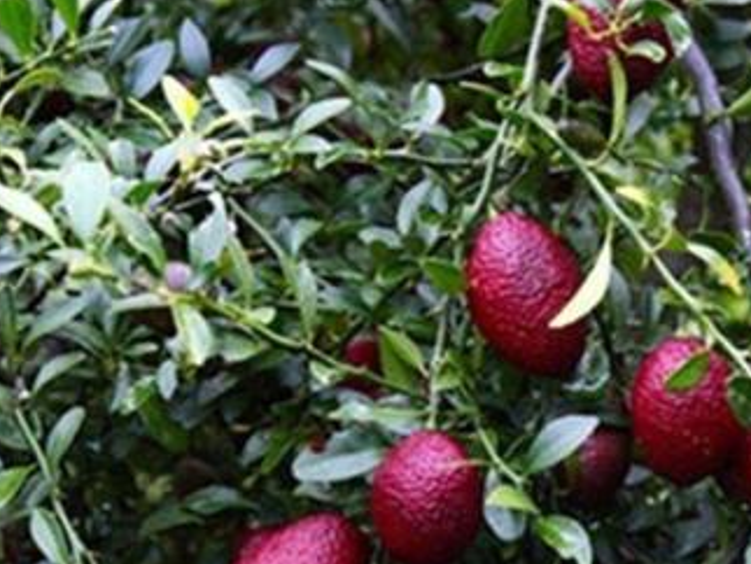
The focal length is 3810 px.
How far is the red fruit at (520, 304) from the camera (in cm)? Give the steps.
Edge pixels: (526, 214), (526, 372)
Actual size ≈ 3.5 cm
Apparent size = 372 - 214 = 158 px
Depth = focal length · actual size / apparent size = 3810 · 3.5 / 158 = 84.4 cm
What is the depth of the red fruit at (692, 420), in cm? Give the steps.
Edge pixels: (684, 337), (684, 484)
Actual size ≈ 3.3 cm
Apparent size = 484 - 337 = 147 px
Depth = focal length · actual size / apparent size = 3810 · 3.3 / 147 = 85.5 cm
